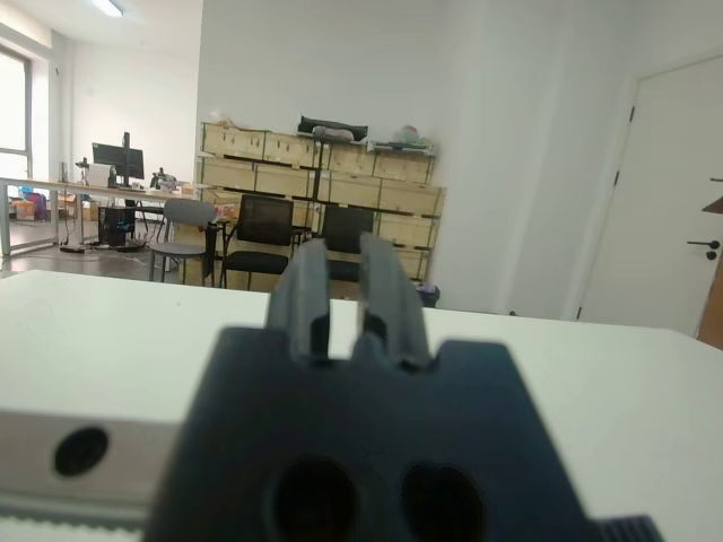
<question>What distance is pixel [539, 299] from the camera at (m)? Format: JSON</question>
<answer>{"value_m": 2.84}</answer>
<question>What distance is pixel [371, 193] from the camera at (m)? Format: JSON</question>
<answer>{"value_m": 2.93}</answer>
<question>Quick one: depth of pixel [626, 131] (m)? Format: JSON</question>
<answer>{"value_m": 2.48}</answer>
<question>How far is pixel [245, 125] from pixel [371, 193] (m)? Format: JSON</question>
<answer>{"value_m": 1.31}</answer>
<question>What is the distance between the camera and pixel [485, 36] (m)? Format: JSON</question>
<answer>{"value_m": 2.53}</answer>
